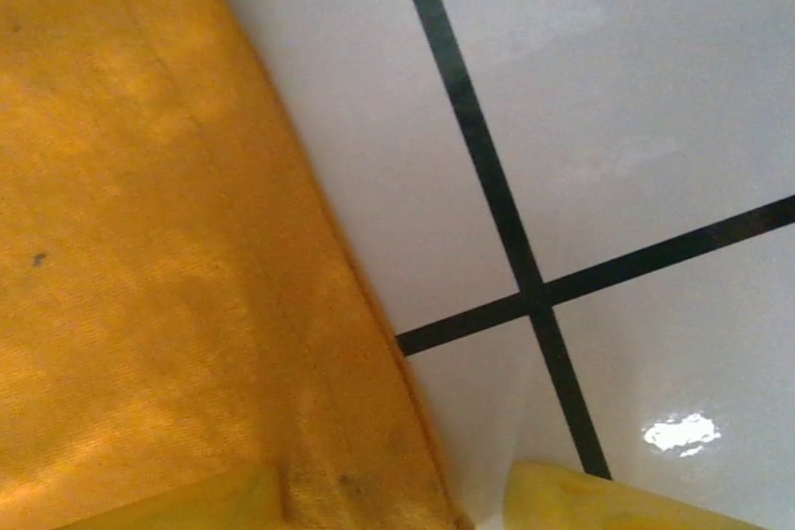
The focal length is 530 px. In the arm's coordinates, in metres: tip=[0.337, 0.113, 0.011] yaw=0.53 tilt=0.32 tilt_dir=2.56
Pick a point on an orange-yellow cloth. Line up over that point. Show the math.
Orange-yellow cloth: pixel (169, 322)
Spot straight below the gripper: (396, 490)
Gap right in the image: about -0.037 m
Gap up in the image: about 0.031 m
Image right, in the arm's axes = (cos(yaw), sin(yaw)) = (cos(0.53), sin(0.53)) = (0.863, 0.506)
Image up, in the arm's axes = (-sin(yaw), cos(yaw)) = (-0.506, 0.863)
Move = gap right * image right + gap up * image up = -0.037 * (0.863, 0.506) + 0.031 * (-0.506, 0.863) = (-0.048, 0.008) m
Target = tip + move = (0.337, 0.113) + (-0.048, 0.008) = (0.289, 0.121) m
Distance to move = sqrt((-0.048)^2 + 0.008^2) = 0.049 m
Already lined up (within 0.02 m)? 0.049 >= 0.02, so no
